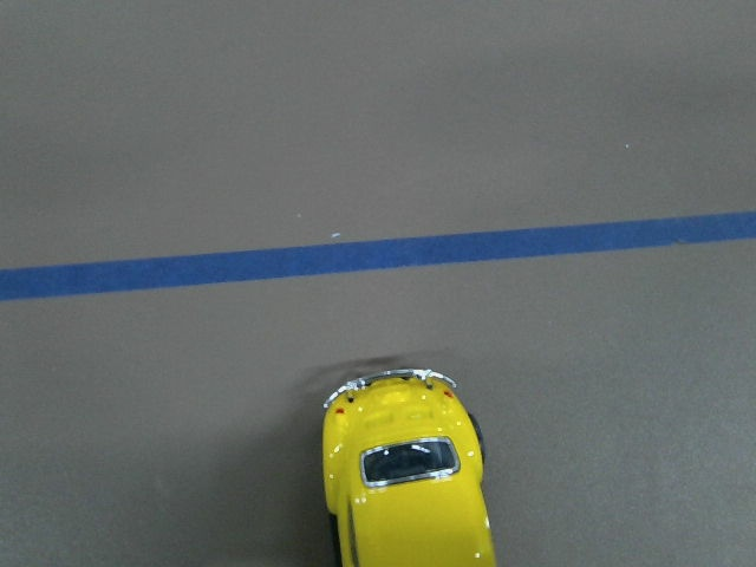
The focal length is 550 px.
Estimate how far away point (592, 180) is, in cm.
19.8
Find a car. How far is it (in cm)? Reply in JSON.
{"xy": [403, 442], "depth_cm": 14.5}
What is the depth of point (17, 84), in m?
0.18
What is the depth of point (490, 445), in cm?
18.0
